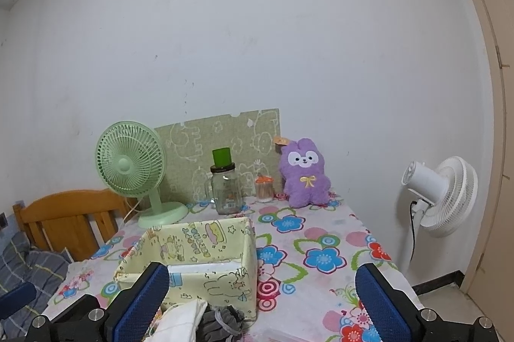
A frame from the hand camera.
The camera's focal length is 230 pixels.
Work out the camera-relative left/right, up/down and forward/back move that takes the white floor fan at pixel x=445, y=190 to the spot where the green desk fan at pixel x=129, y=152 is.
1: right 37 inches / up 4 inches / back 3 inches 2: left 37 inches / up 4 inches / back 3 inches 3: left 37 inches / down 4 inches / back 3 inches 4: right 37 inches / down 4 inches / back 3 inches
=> 2
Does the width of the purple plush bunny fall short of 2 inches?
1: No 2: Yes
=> 1
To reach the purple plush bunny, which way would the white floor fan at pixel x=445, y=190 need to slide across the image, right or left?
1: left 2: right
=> 1
